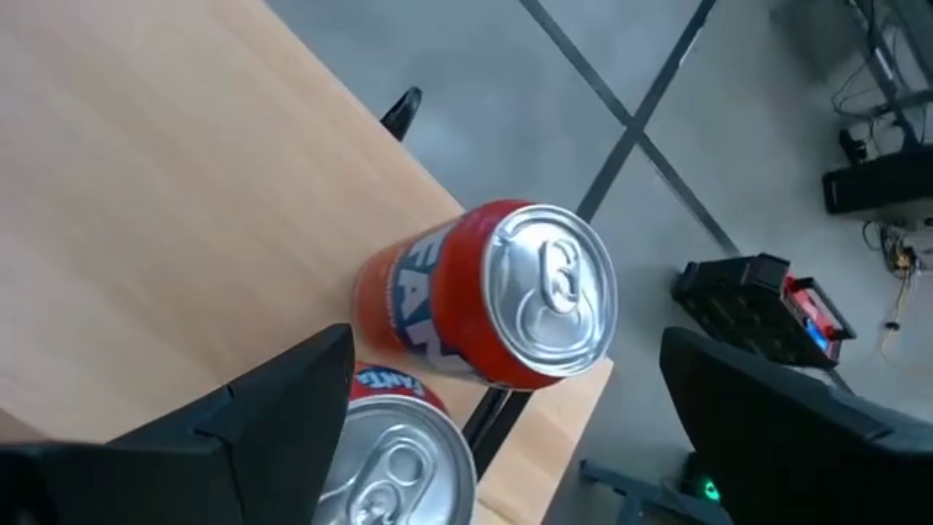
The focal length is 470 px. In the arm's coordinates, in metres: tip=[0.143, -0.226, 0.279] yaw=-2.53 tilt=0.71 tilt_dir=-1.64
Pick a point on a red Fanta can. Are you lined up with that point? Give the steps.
Red Fanta can: pixel (487, 293)
Spot straight below the gripper: (436, 343)
Gap right in the picture ~ 0.005 m
Gap up in the picture ~ 0.014 m
Picture right, in the arm's axes = (cos(yaw), sin(yaw)) = (cos(-2.53), sin(-2.53)) = (-0.819, -0.574)
Picture up, in the arm's axes = (-sin(yaw), cos(yaw)) = (0.574, -0.819)
Move = gap right * picture right + gap up * picture up = 0.005 * (-0.819, -0.574) + 0.014 * (0.574, -0.819) = (0.004, -0.014) m
Target = tip + move = (0.143, -0.226) + (0.004, -0.014) = (0.147, -0.240) m
Distance to move = sqrt(0.004**2 + (-0.014)**2) = 0.015 m
Lined up (within 0.02 m)? 0.015 < 0.02, so yes
